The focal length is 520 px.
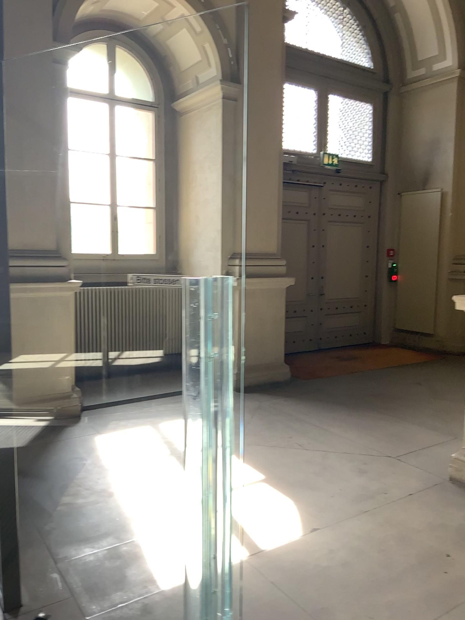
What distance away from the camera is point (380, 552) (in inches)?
109

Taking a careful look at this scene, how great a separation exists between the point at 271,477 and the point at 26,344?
2547 millimetres

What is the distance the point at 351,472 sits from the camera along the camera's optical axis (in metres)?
3.76

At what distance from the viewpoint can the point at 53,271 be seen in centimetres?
470

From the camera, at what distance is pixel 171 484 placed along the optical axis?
11.6ft

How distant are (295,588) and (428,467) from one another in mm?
1837

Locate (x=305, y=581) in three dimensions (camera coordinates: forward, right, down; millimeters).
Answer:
(2512, 358, 1353)

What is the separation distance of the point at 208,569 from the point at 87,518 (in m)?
1.74

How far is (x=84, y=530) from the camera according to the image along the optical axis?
2947 millimetres

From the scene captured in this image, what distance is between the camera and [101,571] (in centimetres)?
257

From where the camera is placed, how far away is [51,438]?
14.1 feet

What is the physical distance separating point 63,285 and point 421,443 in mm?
3450

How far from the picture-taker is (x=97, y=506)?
322 cm

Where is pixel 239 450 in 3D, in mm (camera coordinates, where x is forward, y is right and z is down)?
(4121, 66, 1176)

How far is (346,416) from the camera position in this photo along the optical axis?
16.4 feet

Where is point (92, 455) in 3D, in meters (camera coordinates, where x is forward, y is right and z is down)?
(3.94, -1.07, 1.16)
